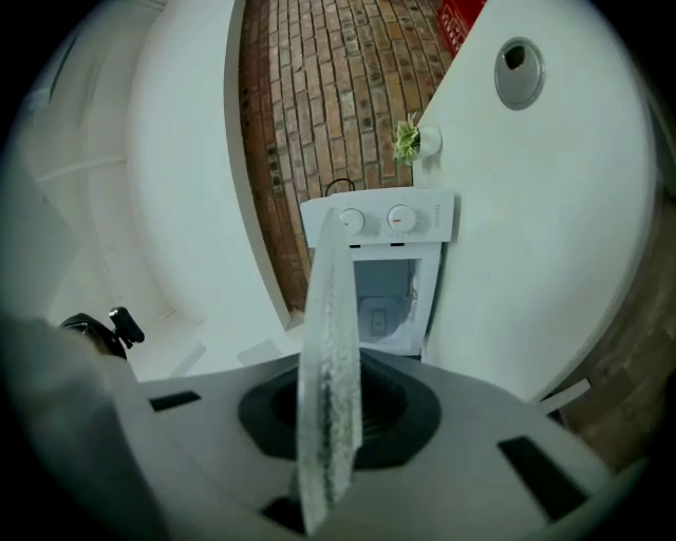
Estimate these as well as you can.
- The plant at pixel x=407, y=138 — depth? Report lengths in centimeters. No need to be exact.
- About 23 centimeters.
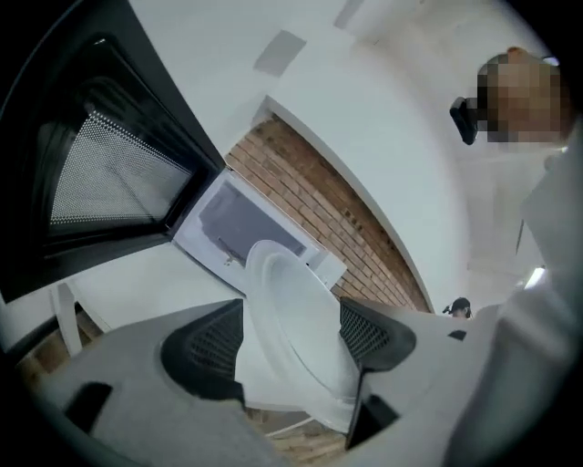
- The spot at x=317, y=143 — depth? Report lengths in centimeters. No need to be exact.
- About 59 centimeters.
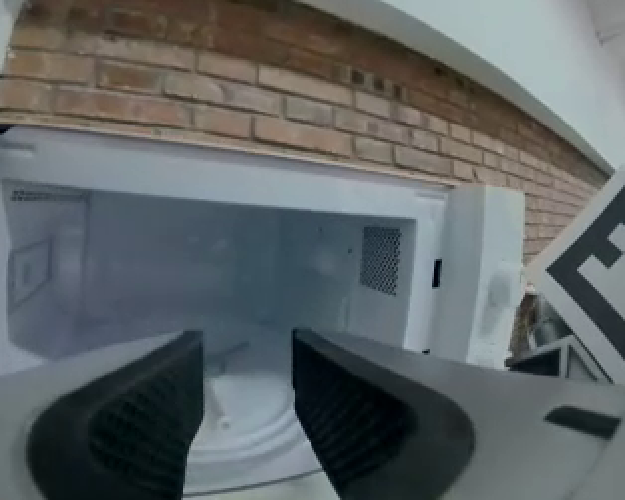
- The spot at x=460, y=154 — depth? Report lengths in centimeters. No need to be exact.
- About 86 centimeters.
